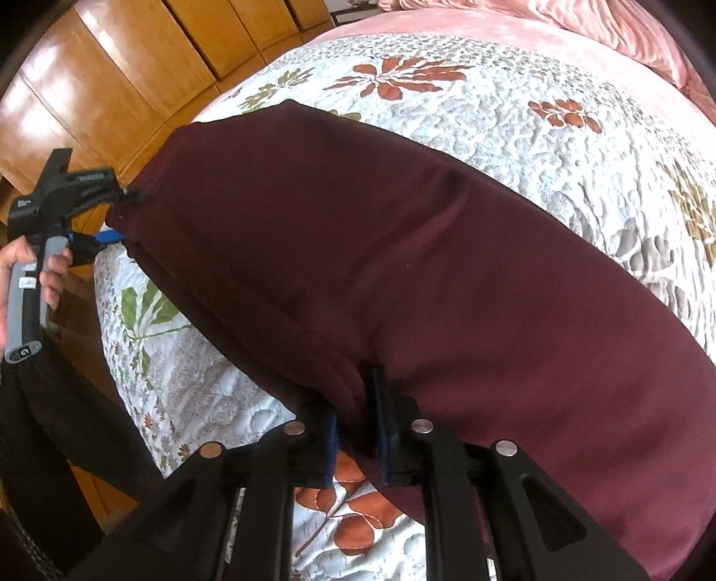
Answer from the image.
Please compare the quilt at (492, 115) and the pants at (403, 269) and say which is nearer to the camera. The pants
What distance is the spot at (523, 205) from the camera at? 12.9 centimeters
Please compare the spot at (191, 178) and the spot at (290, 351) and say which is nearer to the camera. The spot at (290, 351)
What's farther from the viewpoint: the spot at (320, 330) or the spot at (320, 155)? The spot at (320, 155)
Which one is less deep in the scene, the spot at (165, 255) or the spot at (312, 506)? The spot at (312, 506)
